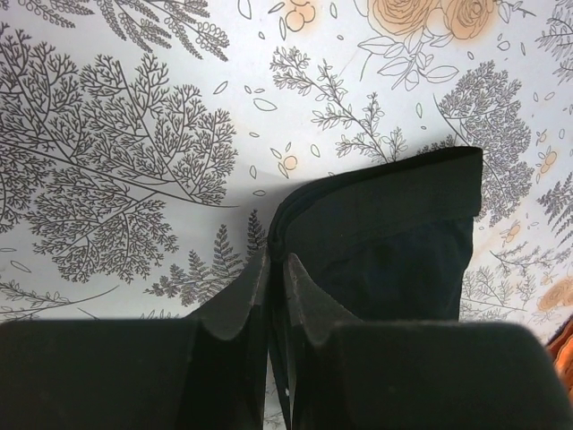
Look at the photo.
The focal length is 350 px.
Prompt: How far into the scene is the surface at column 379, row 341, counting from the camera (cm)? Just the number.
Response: 3.3

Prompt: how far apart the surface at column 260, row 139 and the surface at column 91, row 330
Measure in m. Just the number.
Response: 0.138

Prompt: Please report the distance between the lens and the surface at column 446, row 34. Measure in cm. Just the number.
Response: 17.0

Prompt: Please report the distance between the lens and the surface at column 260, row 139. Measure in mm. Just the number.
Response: 163

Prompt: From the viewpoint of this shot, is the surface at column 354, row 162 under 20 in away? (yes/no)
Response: yes

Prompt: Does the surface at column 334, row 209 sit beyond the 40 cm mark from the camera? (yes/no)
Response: no

